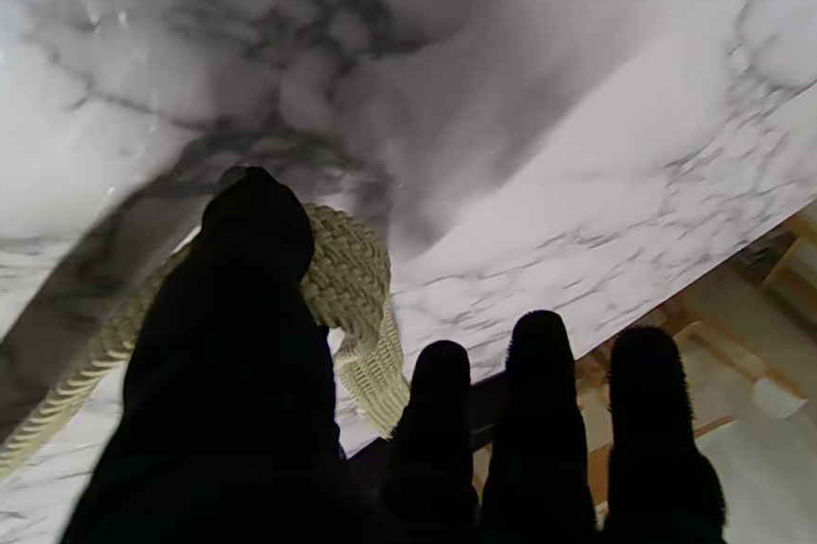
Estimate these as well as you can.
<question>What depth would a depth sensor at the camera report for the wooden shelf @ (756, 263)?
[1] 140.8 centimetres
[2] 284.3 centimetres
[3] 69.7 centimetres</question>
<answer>[3]</answer>
